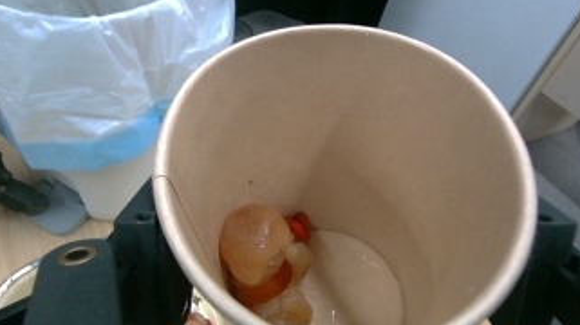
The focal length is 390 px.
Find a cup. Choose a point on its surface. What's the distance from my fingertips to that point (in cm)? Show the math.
Where the fingertips would meet: at (318, 181), depth ≈ 11.2 cm
Cup: at (340, 206), depth ≈ 16.2 cm
Forward = object depth - fingertip depth = 16.2 - 11.2 = 5.0 cm
Right of the fingertips ≈ 1.3 cm
Down from the fingertips ≈ 1.4 cm
Total distance = √(forward² + right² + down²) = √(5.0² + 1.3² + 1.4²) = 5.4 cm
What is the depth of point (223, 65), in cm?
9.0
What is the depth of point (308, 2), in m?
1.739
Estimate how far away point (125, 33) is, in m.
0.266
